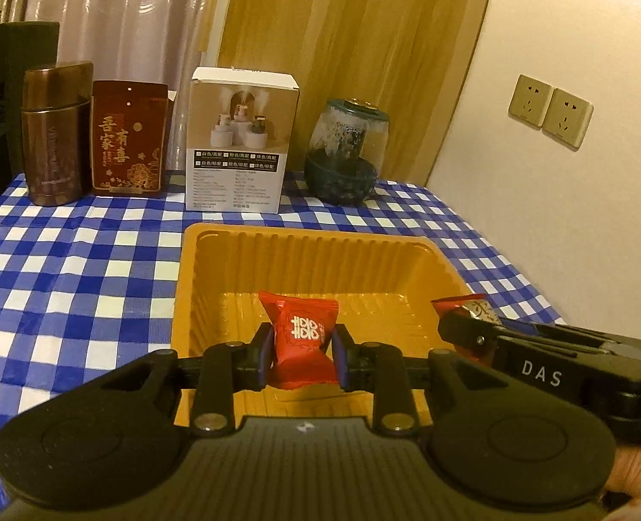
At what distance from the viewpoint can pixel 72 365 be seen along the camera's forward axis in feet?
0.616

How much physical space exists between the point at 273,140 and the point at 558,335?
0.366m

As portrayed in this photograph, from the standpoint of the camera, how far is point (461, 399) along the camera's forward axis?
2.61 inches

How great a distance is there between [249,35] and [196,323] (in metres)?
0.428

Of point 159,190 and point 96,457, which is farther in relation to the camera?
point 159,190

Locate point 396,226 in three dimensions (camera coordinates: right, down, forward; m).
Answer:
(0.125, -0.055, 0.512)

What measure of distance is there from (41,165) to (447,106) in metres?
0.747

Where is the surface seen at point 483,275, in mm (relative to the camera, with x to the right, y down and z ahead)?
(260, 25, 462)

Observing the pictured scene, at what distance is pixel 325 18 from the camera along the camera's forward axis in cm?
40.9

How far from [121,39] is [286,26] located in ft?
3.214

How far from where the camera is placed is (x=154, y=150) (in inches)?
14.33

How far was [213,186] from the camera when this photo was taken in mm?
397

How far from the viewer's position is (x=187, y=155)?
361 millimetres

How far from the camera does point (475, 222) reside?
23.65 inches

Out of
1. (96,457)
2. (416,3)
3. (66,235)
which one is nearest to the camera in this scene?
(96,457)

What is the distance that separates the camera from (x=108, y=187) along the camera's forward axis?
0.369 m

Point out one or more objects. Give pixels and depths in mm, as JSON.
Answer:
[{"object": "white carton", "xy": [241, 145], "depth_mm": 372}, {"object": "red gift box", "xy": [127, 141], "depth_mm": 341}, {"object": "blue-and-white checked cloth", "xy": [77, 259], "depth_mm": 272}, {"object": "yellow tray", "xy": [313, 246], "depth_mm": 313}, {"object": "sheer curtain", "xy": [134, 34], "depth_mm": 845}, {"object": "red sweet packet", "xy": [300, 324], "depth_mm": 150}]

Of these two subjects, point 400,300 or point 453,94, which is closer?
point 400,300
